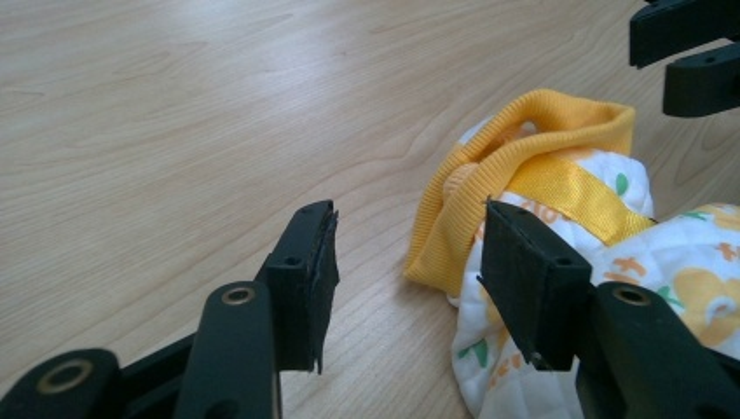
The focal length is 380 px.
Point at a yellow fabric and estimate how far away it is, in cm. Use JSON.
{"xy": [576, 123], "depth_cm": 14.5}
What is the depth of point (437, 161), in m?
0.219
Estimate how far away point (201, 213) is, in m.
0.183
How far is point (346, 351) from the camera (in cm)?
15.3
